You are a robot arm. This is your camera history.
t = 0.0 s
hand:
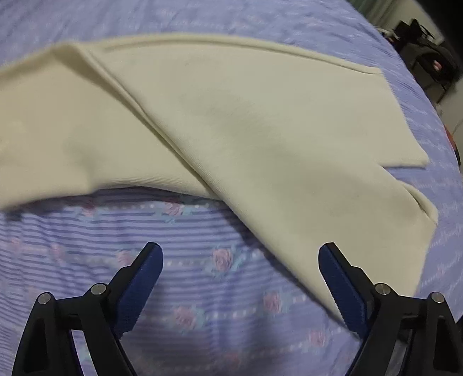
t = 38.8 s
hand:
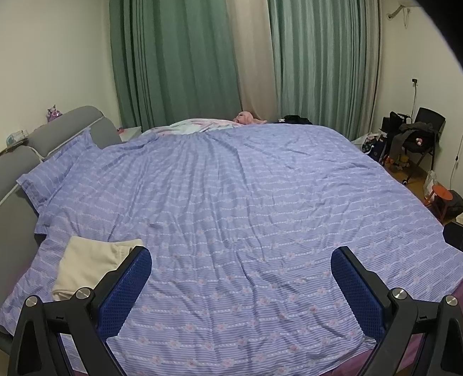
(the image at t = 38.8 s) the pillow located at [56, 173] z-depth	86.3 centimeters
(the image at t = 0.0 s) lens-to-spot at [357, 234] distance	21.5 centimeters
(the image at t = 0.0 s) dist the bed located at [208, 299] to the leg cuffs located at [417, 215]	31.5 centimeters
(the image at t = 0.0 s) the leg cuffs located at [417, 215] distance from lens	24.0 centimeters
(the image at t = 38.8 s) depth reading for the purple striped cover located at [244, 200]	87.8 centimeters
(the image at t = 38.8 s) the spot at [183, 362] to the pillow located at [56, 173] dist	104.9 centimeters
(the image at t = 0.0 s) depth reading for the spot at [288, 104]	26.5 centimeters
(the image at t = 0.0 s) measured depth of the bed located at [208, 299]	17.4 centimeters
